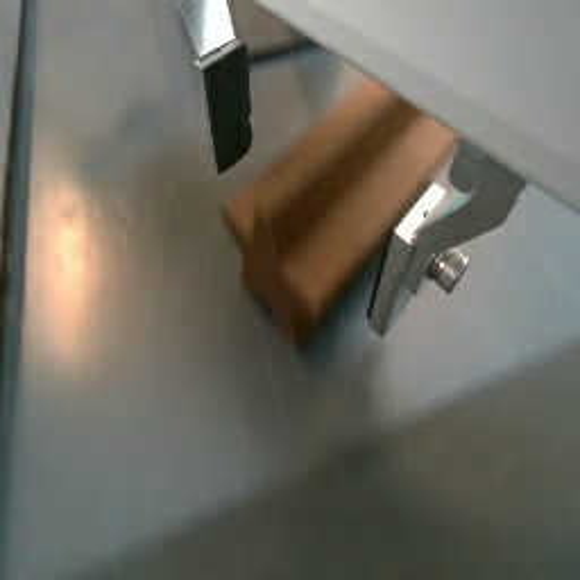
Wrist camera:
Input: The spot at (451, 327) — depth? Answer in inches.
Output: ~6.2 inches
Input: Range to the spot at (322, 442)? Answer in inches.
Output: ~5.3 inches
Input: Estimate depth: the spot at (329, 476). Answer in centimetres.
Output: ~11.6 centimetres
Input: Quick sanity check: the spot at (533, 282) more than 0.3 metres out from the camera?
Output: no
